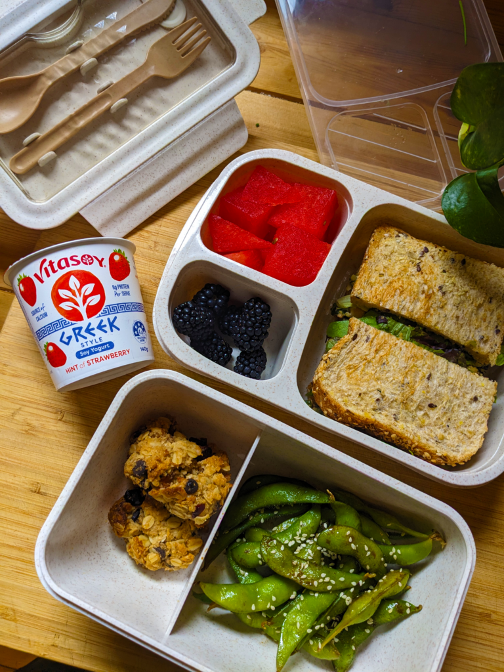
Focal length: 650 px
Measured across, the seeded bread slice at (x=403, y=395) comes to 57 mm.
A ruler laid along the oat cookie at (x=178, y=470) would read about 62 mm.
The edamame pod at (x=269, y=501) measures 13 mm across.
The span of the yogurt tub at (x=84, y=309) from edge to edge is 76 mm.
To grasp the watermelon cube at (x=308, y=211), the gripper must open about 35 mm.
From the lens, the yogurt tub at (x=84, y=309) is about 341 mm away.
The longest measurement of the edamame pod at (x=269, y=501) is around 61 mm.
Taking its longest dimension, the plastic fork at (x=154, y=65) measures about 137 mm.
